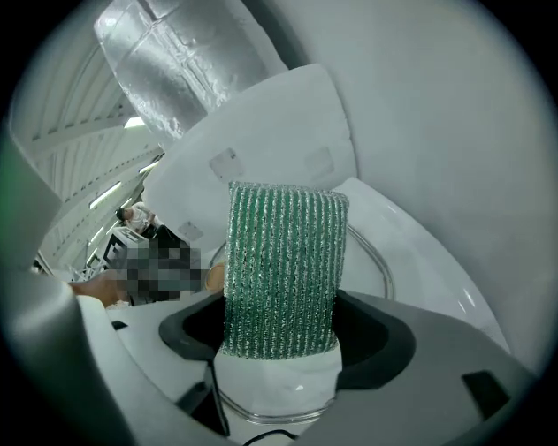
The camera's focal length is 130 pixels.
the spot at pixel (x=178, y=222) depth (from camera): 30.4 centimeters
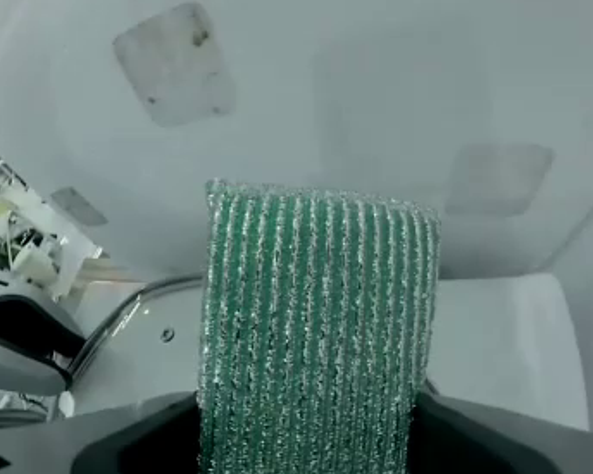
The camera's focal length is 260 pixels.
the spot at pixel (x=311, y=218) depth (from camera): 8.1 centimeters
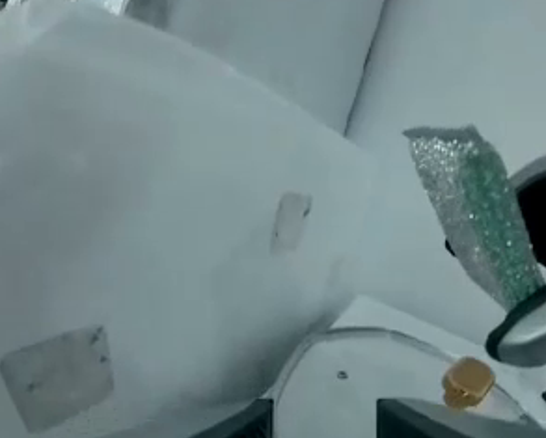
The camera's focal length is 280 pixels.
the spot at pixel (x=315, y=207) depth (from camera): 30.1 centimeters
